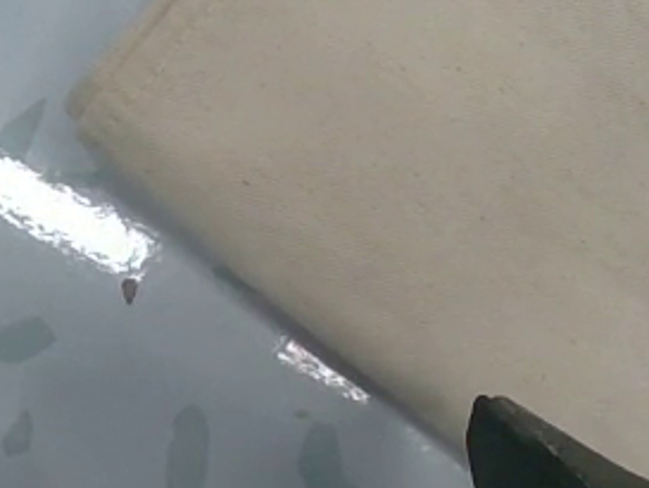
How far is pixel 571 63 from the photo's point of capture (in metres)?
0.175

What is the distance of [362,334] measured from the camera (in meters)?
0.171

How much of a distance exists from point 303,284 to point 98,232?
0.144 feet

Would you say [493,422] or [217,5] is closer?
[493,422]

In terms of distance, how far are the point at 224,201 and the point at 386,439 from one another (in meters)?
0.059

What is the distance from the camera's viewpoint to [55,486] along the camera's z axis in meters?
0.173

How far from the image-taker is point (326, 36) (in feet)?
0.540

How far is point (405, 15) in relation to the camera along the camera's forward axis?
168 mm

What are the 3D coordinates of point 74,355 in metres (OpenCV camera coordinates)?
(-0.049, 0.022, 0.177)

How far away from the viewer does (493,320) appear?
0.175 m

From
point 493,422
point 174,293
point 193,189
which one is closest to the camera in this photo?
point 493,422

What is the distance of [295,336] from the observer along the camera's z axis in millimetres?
184

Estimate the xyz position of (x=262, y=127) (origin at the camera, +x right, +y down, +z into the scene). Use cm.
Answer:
(-1.1, -2.0, 16.2)

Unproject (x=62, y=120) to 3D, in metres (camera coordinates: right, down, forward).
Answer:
(-0.053, -0.025, 0.184)

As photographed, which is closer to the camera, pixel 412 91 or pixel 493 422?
pixel 493 422

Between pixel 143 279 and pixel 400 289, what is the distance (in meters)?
0.050

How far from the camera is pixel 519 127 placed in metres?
0.173

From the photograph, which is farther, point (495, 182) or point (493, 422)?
point (495, 182)

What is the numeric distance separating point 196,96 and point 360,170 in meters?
0.032

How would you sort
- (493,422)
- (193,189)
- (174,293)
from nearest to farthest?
(493,422), (193,189), (174,293)

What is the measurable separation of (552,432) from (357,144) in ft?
0.209

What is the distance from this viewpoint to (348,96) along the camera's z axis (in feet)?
0.543
